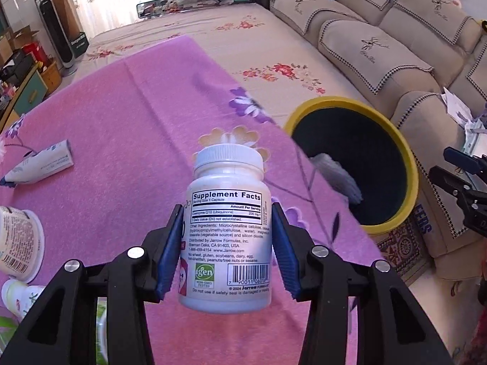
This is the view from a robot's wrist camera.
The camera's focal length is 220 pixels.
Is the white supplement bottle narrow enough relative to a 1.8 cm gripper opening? No.
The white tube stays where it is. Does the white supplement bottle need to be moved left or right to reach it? left
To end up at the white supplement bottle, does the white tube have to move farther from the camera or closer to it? closer
